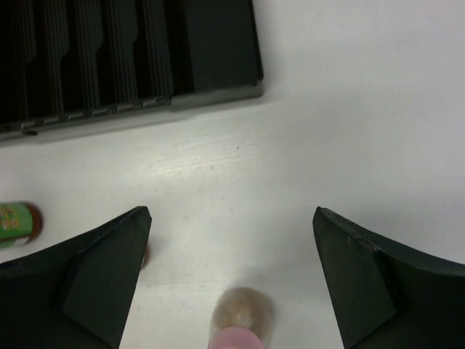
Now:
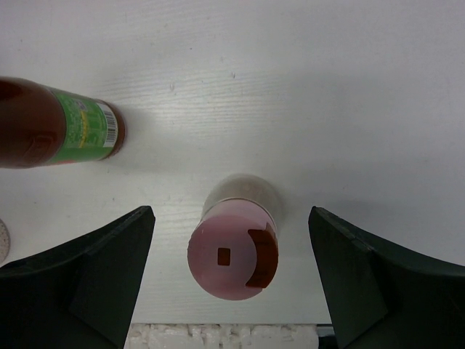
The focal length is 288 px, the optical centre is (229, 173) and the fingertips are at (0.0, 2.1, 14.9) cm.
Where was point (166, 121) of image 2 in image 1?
[180, 244]
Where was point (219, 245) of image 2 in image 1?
out of view
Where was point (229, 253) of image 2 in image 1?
out of view
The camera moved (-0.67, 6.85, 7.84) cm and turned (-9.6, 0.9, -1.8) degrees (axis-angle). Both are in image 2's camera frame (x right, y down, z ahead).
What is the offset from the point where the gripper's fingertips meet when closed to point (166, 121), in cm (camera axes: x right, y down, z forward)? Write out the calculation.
In image 1: (180, 244)
Lens distortion: small
Without the rotation = (180, 244) rotated by (9.6, -0.9, 1.8) degrees = (175, 193)
Parallax in y = 193 - 121 = 72 px
Pixels from centre = 193 - 173 = 20 px
Depth = (focal length × move down - pixels from centre × move ahead) / parallax = (288 × 6.85 - 20 × 7.84) / 72 = (1972.8 - 156.8) / 72 = 1816 / 72 = 25.2 cm
Right of the camera = (x - centre x) × depth / focal length = (166 - 229) × 25.2 / 288 = -5.5 cm
Down from the camera = (y - centre y) × depth / focal length = (121 - 173) × 25.2 / 288 = -4.5 cm
From the fingertips = (right, down, depth) - fingertips = (-5.5, -4.5, 25.2) - (0.0, 2.1, 14.9) = (-5.5, -6.6, 10.3) cm
If I closed now, would that point be between the fingertips? no
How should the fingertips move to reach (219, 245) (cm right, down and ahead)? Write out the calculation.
In image 1: out of view, so can't triangulate
Depth by eye ≈ 14.2 cm
Right of the camera = (x - centre x) × depth / focal length = (219 - 229) × 14.2 / 288 = -0.5 cm
Down from the camera = (y - centre y) × depth / focal length = (245 - 173) × 14.2 / 288 = 3.5 cm
From the fingertips = (right, down, depth) - fingertips = (-0.5, 3.5, 14.2) - (0.0, 2.1, 14.9) = (-0.5, 1.4, -0.7) cm
If I closed now, would that point be between the fingertips? yes
